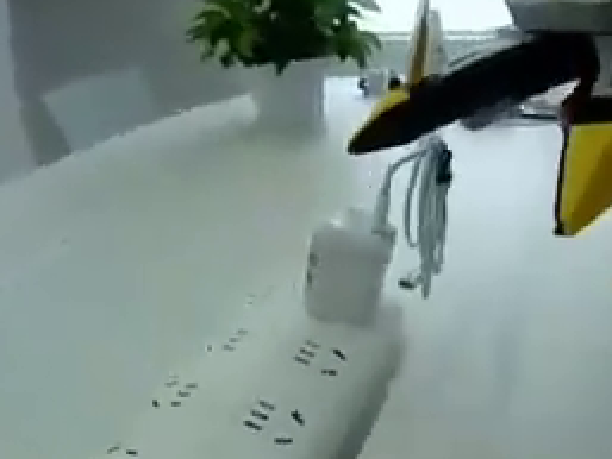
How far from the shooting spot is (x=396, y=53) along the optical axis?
2.061m

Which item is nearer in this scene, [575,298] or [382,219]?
[382,219]

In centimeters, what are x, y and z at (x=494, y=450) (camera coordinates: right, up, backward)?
(8.0, -9.4, -19.0)

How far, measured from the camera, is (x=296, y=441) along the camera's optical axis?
185 millimetres

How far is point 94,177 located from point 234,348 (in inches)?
26.39

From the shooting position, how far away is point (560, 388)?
0.712 feet

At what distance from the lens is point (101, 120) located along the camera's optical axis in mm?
1411

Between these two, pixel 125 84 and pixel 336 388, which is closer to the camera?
pixel 336 388

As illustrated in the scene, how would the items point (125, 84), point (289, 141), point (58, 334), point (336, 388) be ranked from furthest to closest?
1. point (125, 84)
2. point (289, 141)
3. point (58, 334)
4. point (336, 388)

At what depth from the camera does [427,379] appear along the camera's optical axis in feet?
0.796

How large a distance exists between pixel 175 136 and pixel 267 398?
3.006 feet

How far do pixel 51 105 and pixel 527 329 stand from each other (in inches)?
54.98

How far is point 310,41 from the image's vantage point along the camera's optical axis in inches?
33.24

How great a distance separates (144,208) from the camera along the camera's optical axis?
0.584 m

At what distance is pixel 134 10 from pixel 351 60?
7.416 feet

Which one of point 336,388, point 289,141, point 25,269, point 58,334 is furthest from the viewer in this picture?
point 289,141

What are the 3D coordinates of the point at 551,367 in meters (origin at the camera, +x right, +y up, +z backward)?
(0.128, -0.071, -0.234)

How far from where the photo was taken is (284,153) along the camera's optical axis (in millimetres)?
746

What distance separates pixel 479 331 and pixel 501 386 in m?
0.050

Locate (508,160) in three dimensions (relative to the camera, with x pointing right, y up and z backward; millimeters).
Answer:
(253, 92, -599)

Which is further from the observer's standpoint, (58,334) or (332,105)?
(332,105)

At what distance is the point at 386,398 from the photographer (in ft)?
0.768

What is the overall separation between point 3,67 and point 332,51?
2.400 metres
